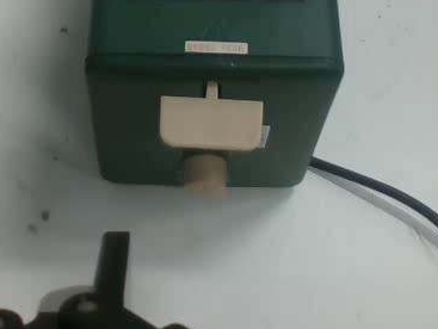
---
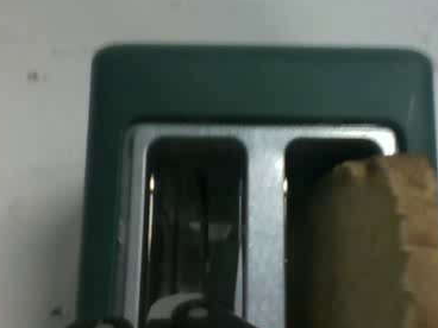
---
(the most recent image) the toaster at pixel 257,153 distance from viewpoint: 25.4 cm
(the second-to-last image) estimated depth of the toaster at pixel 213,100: 35.9 cm
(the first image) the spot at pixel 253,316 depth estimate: 46.1 cm
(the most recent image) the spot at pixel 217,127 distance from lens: 25.6 cm
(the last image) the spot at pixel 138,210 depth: 25.3 cm
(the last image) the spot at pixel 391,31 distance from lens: 43.8 cm
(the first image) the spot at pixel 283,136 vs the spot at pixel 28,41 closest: The spot at pixel 283,136
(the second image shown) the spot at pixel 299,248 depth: 29.6 cm
